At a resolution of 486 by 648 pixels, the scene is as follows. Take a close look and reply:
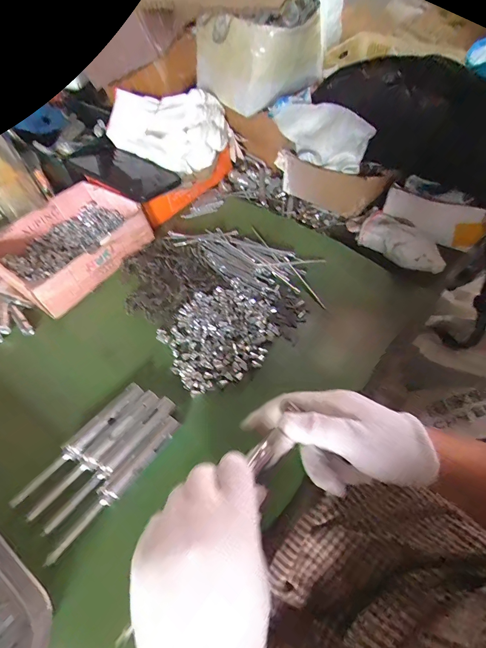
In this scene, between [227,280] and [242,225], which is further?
[242,225]

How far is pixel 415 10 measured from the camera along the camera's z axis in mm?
1453

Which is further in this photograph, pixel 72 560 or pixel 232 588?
pixel 72 560

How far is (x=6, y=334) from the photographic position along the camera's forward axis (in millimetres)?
405

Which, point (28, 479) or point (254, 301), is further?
point (254, 301)

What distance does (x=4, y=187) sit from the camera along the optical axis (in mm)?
451

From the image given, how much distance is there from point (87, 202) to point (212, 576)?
508mm

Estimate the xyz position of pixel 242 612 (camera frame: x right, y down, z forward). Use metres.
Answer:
(0.000, 0.152, 0.178)

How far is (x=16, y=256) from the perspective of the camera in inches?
17.66

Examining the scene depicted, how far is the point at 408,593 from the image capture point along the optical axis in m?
0.320

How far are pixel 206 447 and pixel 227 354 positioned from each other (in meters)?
0.099

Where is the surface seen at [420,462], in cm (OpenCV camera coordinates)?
(12.6, 9.8, 23.8)

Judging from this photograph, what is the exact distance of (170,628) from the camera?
17.3 centimetres

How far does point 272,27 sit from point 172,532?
19.68 inches

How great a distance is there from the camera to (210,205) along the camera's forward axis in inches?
20.21

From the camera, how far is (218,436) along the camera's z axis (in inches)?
13.11

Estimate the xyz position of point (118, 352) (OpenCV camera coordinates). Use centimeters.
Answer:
(-14.6, 3.3, 39.5)

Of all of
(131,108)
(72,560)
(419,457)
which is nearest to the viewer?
(419,457)

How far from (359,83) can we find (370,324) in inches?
13.50

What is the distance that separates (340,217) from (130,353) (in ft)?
1.134

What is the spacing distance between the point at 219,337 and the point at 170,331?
59 mm

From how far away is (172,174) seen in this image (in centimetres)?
48.0

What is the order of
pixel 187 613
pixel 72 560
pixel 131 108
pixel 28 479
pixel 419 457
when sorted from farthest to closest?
pixel 131 108 → pixel 28 479 → pixel 72 560 → pixel 419 457 → pixel 187 613
